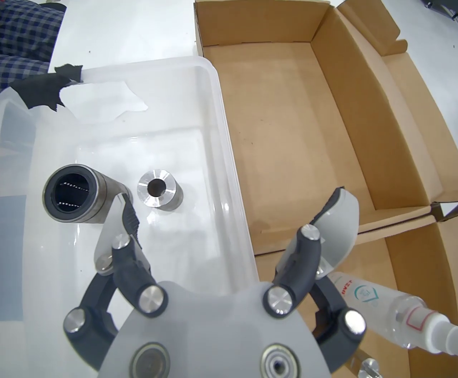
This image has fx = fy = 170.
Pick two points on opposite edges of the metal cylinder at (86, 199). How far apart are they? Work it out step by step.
Physical span: about 4.9 cm
Edges: (86, 222), (88, 166)
Apparent span = sqrt((88 - 86)^2 + (222 - 166)^2) = 56 px
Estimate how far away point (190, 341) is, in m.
0.048
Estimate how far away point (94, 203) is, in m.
0.141
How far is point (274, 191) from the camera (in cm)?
21.9
